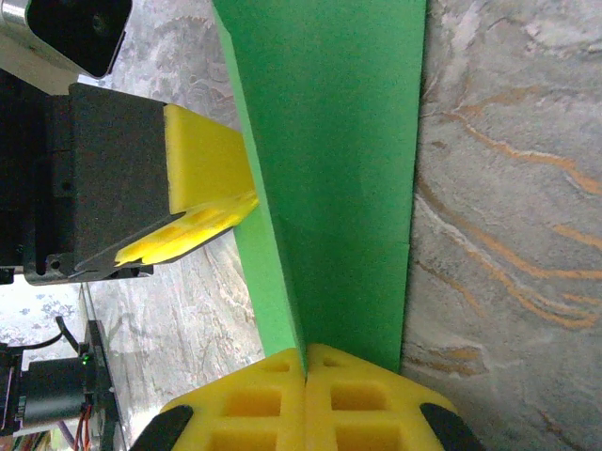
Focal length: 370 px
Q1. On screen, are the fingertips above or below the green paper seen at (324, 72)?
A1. below

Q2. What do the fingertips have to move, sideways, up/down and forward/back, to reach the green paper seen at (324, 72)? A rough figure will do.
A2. 5mm right, 67mm up, 42mm forward

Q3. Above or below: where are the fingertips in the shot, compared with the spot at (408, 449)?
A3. above

